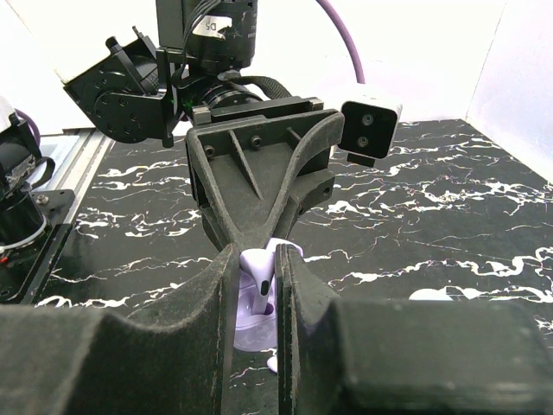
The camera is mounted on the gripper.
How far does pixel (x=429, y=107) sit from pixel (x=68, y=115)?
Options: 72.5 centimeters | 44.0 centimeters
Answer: 72.5 centimeters
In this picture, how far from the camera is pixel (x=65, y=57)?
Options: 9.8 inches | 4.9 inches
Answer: 9.8 inches
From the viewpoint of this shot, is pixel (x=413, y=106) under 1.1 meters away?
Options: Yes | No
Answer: Yes
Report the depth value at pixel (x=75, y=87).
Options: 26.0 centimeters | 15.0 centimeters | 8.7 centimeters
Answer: 26.0 centimeters
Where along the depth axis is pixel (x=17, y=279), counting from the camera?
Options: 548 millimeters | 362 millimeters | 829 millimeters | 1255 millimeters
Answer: 362 millimeters
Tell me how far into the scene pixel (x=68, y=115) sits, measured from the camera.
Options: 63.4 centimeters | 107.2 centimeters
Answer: 63.4 centimeters
